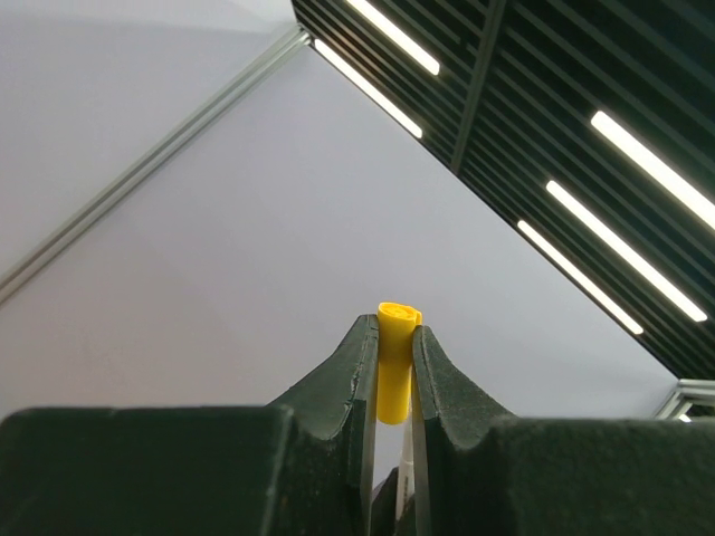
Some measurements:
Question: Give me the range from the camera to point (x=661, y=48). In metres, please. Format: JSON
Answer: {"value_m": 1.52}

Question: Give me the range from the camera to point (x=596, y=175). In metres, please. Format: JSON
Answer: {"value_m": 2.27}

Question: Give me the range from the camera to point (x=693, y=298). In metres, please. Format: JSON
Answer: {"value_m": 2.34}

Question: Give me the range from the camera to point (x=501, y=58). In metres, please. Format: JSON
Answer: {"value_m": 2.25}

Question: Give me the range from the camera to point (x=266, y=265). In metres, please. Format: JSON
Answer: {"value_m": 0.92}

